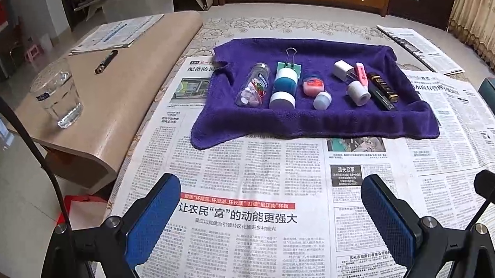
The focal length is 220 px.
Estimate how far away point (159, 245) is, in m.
0.179
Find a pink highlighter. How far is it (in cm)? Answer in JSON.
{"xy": [361, 73], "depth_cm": 37.1}
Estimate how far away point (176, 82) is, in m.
0.374
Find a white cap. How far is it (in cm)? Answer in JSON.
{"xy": [357, 92], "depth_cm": 31.5}
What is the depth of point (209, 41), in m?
0.490
